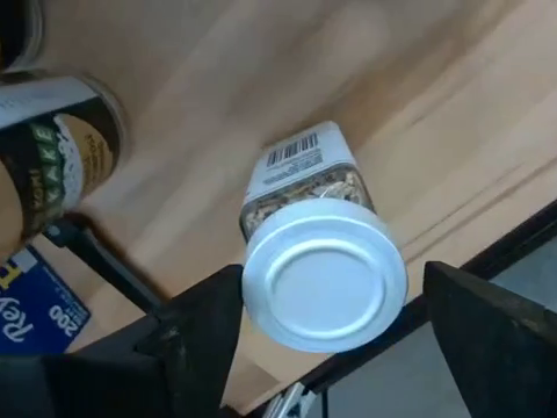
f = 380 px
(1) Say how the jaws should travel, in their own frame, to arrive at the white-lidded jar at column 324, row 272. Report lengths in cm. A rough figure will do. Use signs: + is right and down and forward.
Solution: 0, -1, -1
